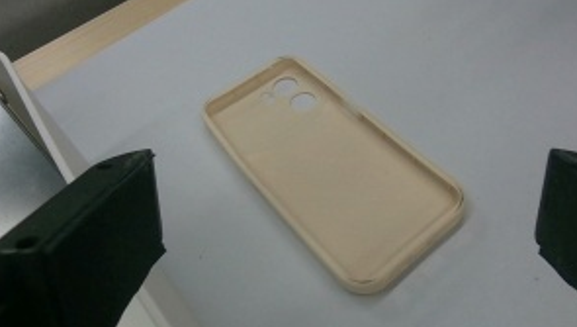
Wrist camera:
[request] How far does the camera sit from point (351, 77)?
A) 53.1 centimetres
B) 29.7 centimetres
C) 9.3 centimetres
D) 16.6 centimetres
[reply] B)
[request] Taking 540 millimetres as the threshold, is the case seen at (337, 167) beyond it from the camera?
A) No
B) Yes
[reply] A)
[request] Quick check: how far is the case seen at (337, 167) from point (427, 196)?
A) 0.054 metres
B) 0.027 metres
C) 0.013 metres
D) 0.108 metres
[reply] A)
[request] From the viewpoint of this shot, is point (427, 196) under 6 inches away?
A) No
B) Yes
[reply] A)
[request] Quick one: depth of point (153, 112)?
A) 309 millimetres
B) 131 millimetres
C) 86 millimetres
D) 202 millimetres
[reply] A)
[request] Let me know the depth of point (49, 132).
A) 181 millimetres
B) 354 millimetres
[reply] A)
